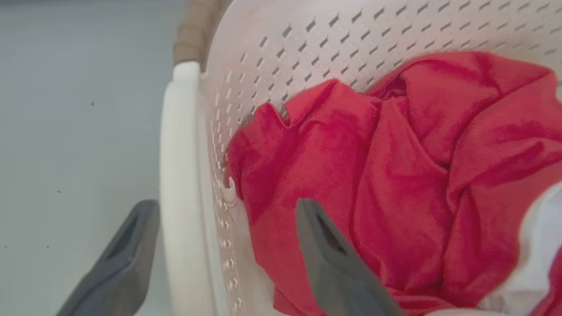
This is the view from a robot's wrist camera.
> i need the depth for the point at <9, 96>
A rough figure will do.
roughly 227 millimetres
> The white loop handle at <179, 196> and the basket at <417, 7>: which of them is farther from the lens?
the basket
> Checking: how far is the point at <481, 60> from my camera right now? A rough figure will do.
roughly 223 millimetres
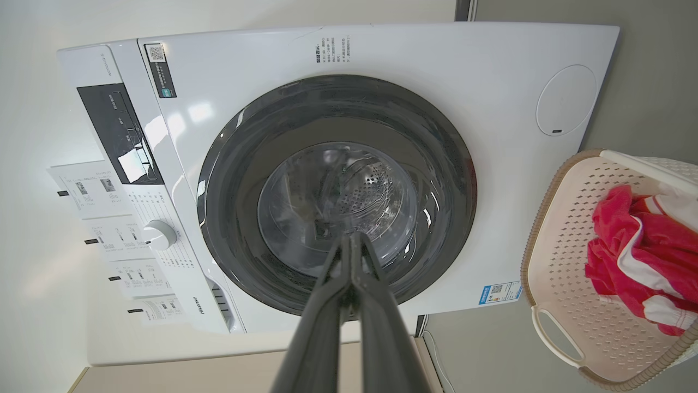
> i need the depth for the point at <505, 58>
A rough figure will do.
roughly 367 millimetres
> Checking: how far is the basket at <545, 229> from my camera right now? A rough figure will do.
roughly 417 millimetres
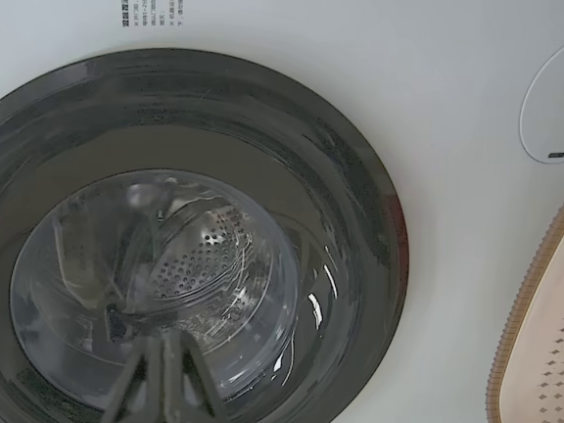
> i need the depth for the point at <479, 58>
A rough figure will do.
roughly 453 millimetres
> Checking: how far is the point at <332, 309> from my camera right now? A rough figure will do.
roughly 505 millimetres
